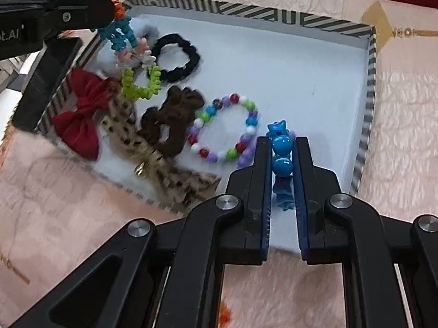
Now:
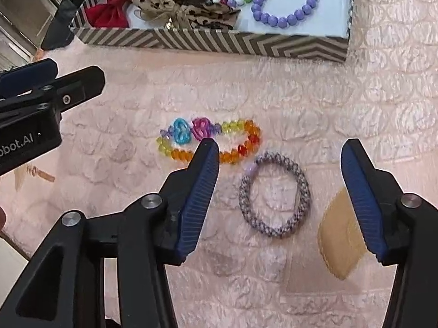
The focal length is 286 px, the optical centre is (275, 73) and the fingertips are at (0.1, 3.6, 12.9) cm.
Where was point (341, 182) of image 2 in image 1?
out of view
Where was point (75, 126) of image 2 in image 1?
[46, 239]
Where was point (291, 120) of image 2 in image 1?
[263, 309]
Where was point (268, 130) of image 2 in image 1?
[239, 313]
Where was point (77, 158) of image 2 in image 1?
[49, 272]
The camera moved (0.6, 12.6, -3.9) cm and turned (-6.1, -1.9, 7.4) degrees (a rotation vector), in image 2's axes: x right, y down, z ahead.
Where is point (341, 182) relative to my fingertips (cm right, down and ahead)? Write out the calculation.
Same point in image 1: out of view, so can't triangulate
Depth ≈ 19.3 cm
Right of the camera ≈ 4.7 cm
Down from the camera ≈ 7.9 cm
From the fingertips = (right, down, depth) - fingertips = (4.7, 7.9, 19.3) - (0.1, 3.6, 12.9) = (4.6, 4.3, 6.4) cm
Would the fingertips close on that exact spot? no
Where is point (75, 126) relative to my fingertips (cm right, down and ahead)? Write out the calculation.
Same point in image 1: (46, 239)
Lens distortion: too large to triangulate
Depth ≈ 25.4 cm
Right of the camera ≈ -22.0 cm
Down from the camera ≈ 5.8 cm
From the fingertips = (right, down, depth) - fingertips = (-22.0, 5.8, 25.4) - (0.1, 3.6, 12.9) = (-22.1, 2.2, 12.5) cm
Would the fingertips close on that exact spot? no
